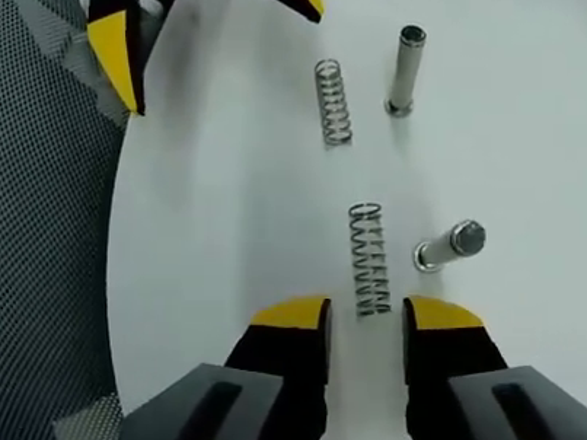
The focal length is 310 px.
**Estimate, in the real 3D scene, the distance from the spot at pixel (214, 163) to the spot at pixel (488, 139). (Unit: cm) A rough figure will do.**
I'd say 16 centimetres.

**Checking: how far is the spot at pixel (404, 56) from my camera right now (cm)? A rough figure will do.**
The spot at pixel (404, 56) sits about 12 centimetres away.

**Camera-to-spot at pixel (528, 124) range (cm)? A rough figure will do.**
14 centimetres, roughly.

